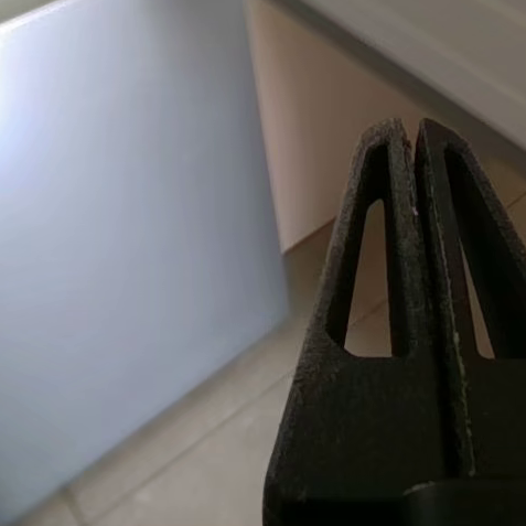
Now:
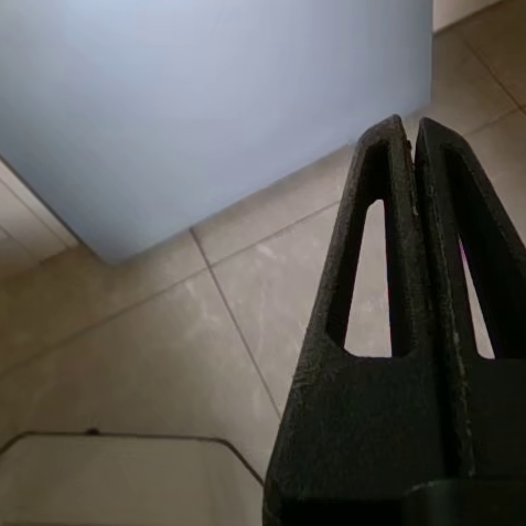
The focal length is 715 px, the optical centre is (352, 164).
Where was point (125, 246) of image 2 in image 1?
out of view
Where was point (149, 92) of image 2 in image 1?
[9, 357]
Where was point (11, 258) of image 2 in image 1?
out of view
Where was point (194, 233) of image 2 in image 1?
[67, 491]
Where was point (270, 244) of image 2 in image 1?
[148, 489]
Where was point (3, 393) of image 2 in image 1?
out of view
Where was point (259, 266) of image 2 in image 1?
[137, 517]
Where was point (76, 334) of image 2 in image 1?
out of view
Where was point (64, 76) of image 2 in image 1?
out of view
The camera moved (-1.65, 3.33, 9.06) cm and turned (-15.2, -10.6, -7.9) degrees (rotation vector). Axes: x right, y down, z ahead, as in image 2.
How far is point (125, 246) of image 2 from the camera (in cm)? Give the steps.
Same point in image 1: out of view, so can't triangulate
Depth ~ 109.3 cm
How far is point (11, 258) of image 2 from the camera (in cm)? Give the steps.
Same point in image 1: out of view, so can't triangulate
Depth ~ 111.5 cm
